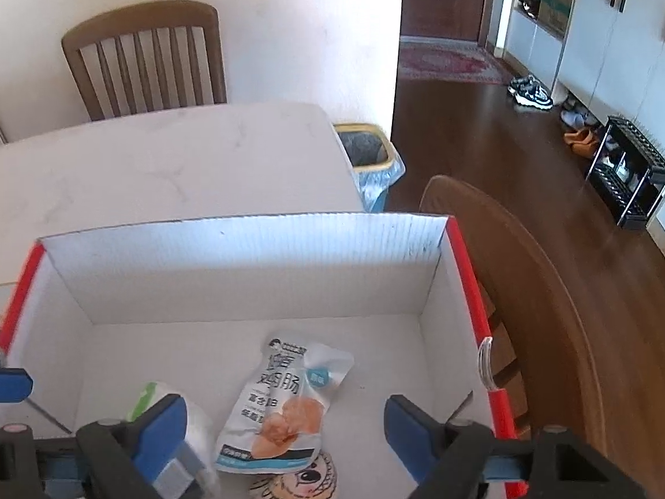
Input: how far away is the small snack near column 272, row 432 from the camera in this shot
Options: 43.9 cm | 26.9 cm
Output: 26.9 cm
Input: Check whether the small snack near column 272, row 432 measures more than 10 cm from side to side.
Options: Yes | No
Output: No
